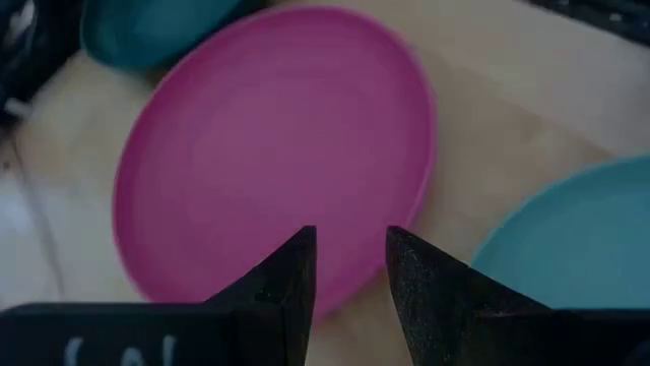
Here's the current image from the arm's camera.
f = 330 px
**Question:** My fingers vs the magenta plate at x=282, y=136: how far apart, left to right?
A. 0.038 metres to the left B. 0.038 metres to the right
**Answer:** A.

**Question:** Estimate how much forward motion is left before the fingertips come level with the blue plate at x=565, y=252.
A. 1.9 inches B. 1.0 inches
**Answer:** B.

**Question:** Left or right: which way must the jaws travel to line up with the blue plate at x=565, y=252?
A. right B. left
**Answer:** A.

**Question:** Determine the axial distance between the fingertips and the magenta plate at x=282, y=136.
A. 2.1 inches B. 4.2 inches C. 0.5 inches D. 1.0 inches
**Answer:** B.

